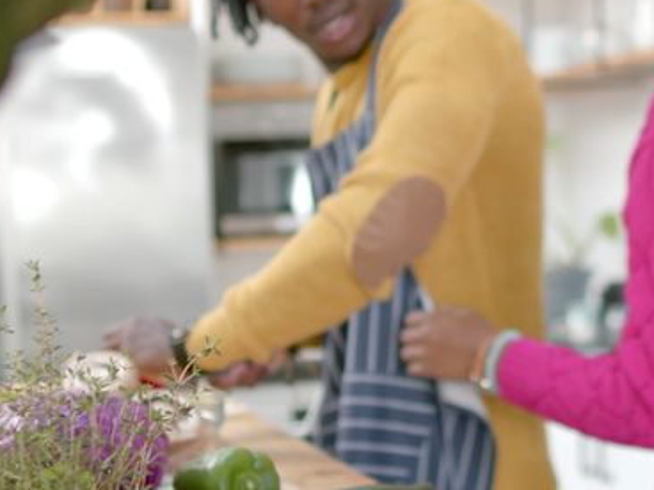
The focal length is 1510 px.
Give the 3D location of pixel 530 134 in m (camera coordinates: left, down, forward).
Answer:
(-0.25, -0.14, 1.88)

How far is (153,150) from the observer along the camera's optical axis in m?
4.74

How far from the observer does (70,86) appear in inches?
185

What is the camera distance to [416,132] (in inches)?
67.6

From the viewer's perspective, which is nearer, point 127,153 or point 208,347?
point 208,347

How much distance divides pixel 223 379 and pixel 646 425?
0.59 meters

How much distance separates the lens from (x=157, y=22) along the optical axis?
483 cm

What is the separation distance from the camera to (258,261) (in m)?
5.23

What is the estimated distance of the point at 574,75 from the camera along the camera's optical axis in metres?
4.47

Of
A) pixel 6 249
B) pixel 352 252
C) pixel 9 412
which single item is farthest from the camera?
pixel 6 249

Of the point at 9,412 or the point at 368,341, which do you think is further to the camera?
the point at 368,341

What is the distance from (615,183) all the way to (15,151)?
1.89 meters

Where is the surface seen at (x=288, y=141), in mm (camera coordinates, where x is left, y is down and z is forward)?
(121, -339, 4965)

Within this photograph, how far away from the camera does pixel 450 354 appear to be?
1679 mm

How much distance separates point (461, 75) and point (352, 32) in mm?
218

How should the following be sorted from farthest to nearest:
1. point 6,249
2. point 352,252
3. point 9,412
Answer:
1. point 6,249
2. point 352,252
3. point 9,412

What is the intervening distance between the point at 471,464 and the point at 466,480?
0.07 feet

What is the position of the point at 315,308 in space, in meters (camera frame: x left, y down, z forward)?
(0.01, 0.07, 1.73)

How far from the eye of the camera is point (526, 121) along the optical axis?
6.14ft

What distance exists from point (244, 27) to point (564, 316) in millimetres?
2612

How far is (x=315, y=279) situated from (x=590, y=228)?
3.58 metres

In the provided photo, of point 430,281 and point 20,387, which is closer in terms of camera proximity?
point 20,387

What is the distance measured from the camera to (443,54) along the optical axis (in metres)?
1.77
